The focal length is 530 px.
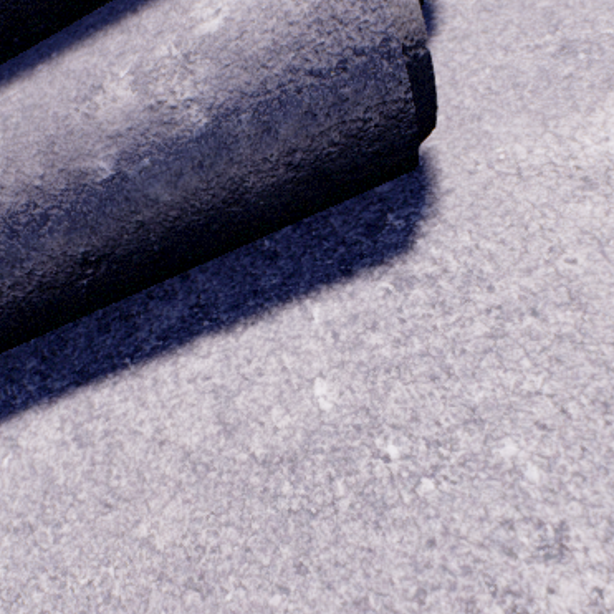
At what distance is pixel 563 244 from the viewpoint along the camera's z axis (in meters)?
1.97

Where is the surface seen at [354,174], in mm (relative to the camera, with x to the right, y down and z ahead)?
(179, -498, 2166)

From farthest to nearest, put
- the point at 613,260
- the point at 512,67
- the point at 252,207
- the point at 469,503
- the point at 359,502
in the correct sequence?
1. the point at 512,67
2. the point at 252,207
3. the point at 613,260
4. the point at 359,502
5. the point at 469,503

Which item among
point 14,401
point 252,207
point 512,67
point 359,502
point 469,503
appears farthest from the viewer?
point 512,67

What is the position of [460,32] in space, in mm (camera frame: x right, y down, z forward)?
(768, -1363, 2948)

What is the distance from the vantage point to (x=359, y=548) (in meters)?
1.53

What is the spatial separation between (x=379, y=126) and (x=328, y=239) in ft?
1.74

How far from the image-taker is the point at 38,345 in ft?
8.56

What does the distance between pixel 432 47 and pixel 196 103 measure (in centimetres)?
160

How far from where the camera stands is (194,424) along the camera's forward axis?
201cm

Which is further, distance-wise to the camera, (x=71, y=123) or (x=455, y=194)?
(x=455, y=194)

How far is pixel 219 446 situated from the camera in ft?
6.28

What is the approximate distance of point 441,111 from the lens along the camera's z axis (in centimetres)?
263

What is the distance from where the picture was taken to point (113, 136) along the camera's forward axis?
6.31ft

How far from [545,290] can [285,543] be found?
4.01ft

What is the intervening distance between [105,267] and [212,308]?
0.48m

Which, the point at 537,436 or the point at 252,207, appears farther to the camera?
the point at 252,207

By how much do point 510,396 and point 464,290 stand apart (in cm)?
46

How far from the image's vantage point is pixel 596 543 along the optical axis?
1.36m

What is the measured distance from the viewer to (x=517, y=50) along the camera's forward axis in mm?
2704

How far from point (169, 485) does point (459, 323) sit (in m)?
1.21

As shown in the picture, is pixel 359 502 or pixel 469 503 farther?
pixel 359 502

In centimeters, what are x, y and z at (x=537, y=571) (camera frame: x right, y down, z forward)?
(61, 71, 136)
